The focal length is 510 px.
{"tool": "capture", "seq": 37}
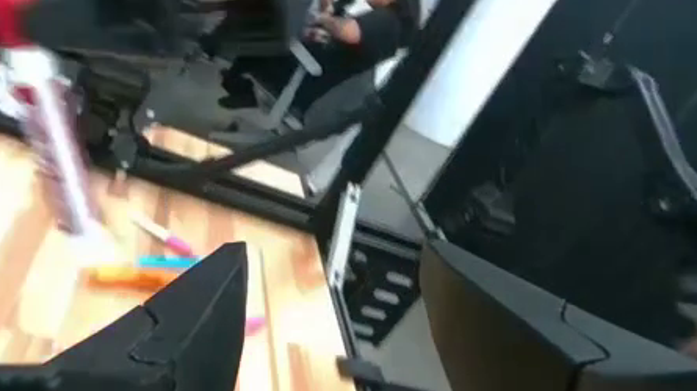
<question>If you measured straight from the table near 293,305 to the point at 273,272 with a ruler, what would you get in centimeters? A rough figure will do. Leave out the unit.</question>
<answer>6</answer>
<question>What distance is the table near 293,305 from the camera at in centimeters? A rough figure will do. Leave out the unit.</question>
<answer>64</answer>
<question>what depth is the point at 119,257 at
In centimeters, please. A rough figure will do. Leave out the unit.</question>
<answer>55</answer>
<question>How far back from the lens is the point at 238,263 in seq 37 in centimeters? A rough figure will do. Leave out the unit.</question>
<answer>9</answer>
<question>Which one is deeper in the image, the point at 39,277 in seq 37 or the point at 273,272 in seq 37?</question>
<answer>point at 273,272 in seq 37</answer>
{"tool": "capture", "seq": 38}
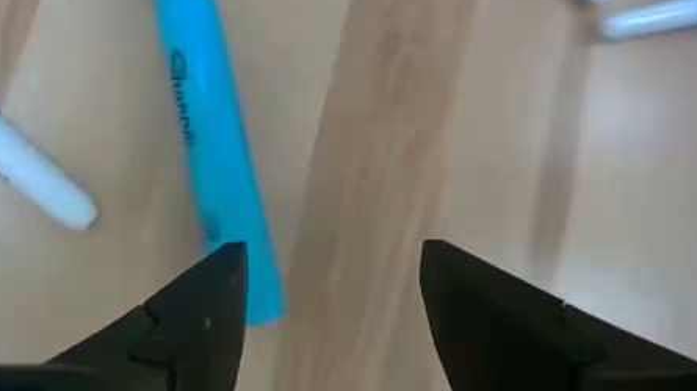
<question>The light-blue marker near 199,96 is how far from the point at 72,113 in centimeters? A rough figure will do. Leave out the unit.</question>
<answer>4</answer>
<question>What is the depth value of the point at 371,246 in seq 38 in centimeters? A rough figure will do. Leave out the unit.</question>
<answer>17</answer>
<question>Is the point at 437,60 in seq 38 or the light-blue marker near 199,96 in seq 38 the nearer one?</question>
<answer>light-blue marker near 199,96 in seq 38</answer>
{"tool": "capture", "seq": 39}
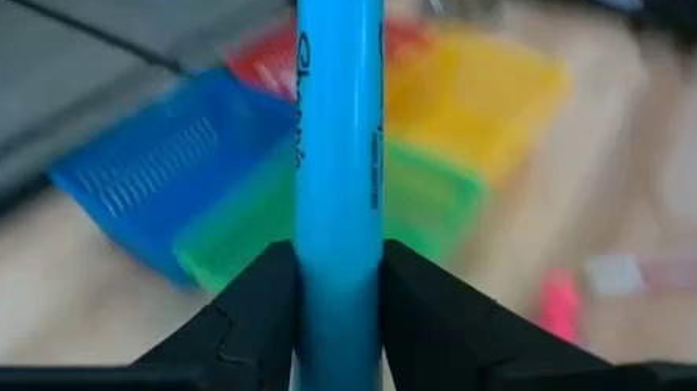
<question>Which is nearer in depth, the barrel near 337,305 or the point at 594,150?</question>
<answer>barrel near 337,305</answer>
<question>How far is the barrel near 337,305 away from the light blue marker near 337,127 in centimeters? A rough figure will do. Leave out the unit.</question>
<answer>3</answer>
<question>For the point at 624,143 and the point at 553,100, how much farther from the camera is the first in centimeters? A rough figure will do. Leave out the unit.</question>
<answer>6</answer>
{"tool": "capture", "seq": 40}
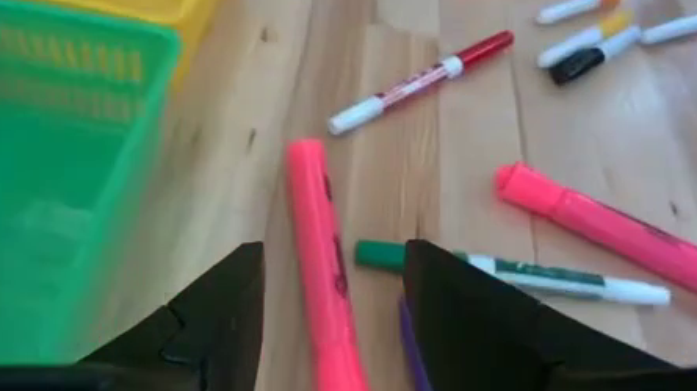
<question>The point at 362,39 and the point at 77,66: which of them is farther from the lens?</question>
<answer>point at 362,39</answer>
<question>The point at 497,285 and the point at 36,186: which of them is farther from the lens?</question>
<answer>point at 36,186</answer>
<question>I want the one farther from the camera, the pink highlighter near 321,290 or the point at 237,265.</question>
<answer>pink highlighter near 321,290</answer>
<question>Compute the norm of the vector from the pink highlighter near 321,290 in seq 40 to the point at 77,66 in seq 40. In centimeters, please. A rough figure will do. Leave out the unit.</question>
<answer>14</answer>
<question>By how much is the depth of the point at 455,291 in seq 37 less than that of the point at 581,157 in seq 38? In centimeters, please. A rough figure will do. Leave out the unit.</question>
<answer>12</answer>
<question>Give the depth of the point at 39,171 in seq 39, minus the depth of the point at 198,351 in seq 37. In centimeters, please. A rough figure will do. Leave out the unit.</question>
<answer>30</answer>
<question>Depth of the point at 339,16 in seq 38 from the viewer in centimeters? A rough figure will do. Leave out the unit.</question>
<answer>16</answer>
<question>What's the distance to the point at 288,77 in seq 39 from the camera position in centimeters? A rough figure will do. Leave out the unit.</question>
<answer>45</answer>
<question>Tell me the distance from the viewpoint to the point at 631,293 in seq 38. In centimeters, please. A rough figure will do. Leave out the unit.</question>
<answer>22</answer>
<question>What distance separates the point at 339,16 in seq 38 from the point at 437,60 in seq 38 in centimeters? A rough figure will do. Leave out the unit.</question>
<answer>4</answer>
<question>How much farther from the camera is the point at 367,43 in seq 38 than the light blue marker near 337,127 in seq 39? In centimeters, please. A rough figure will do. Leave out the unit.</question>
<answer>8</answer>
